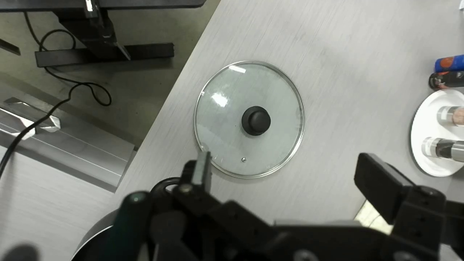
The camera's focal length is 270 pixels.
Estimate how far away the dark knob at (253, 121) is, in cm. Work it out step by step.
Real size ≈ 6.1 cm
Opposite edges: (242, 127), (268, 114)
Apparent size = √((268 - 242)² + (127 - 114)²) = 29 px
Distance from the camera = focal length · real size / apparent size = 270 · 6.1 / 29 = 56.8 cm
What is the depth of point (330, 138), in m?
0.629
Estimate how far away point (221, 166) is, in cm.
56.4
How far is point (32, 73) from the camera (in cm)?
123.4
